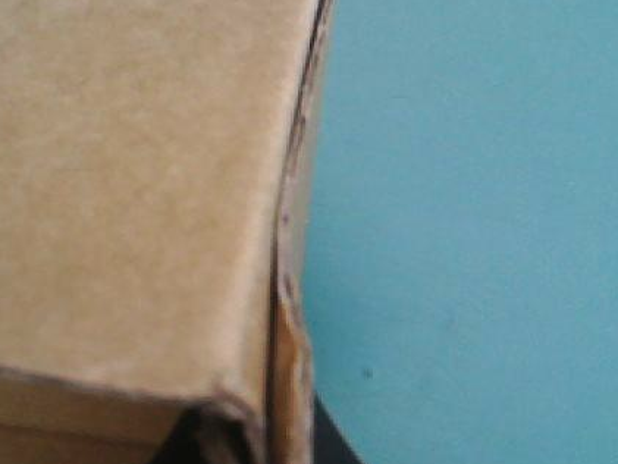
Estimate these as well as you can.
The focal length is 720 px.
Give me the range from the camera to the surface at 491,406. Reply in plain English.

Looks like 28.6 centimetres.

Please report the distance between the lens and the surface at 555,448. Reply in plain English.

Approximately 28.8 centimetres.

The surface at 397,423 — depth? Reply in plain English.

28.3 centimetres.

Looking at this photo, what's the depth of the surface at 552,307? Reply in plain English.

Looks like 29.0 centimetres.

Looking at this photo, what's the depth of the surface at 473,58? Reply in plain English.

That's 29.2 centimetres.

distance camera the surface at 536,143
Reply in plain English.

Around 29.2 centimetres.

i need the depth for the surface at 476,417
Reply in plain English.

About 28.6 centimetres from the camera.

